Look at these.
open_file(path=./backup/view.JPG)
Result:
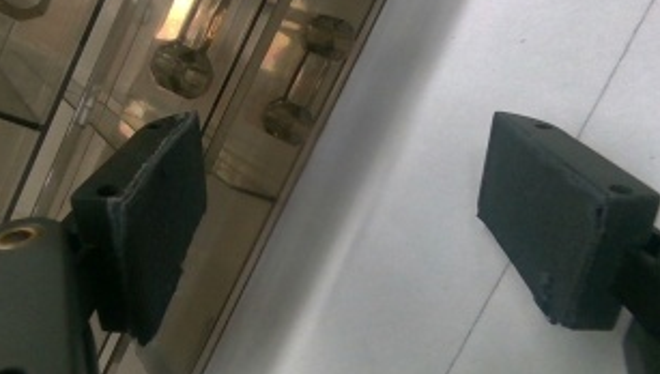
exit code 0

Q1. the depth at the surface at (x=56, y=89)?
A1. Roughly 9.1 centimetres from the viewpoint.

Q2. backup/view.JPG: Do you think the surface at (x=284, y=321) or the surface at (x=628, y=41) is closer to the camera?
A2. The surface at (x=628, y=41) is closer.

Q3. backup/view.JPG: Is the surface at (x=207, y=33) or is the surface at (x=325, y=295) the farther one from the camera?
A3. The surface at (x=325, y=295) is farther.

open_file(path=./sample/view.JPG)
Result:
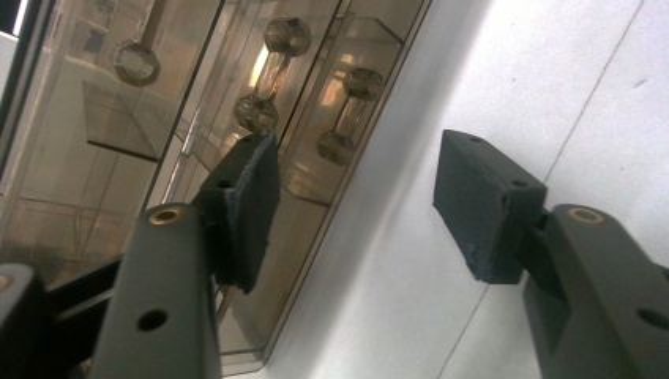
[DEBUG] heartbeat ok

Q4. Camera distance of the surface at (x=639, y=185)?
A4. Estimated at 7.7 centimetres.

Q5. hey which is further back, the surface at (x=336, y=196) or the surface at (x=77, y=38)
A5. The surface at (x=336, y=196).

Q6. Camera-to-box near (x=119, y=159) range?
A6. Around 9.1 centimetres.

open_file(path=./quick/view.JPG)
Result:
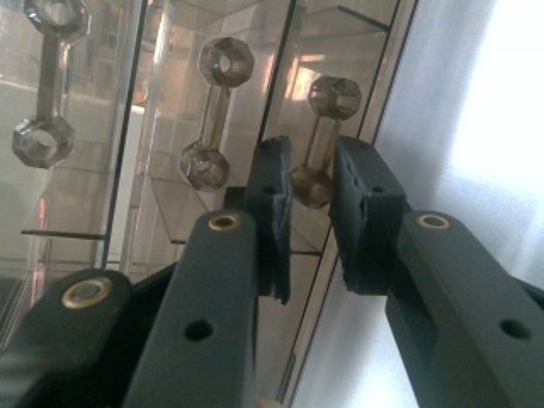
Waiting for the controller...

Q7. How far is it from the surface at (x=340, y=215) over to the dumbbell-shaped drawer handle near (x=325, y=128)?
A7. 2.4 centimetres

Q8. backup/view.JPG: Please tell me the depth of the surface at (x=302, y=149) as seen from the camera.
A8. Somewhere near 13.9 centimetres.

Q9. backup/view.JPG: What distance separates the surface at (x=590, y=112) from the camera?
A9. 9.8 centimetres or so.

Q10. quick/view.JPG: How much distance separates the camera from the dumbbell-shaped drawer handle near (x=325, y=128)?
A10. It's 9.6 centimetres away.

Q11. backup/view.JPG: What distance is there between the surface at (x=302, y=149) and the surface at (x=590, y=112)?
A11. Just about 7.5 centimetres.

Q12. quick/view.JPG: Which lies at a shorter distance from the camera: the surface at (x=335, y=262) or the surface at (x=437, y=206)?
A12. The surface at (x=437, y=206), by the look of it.

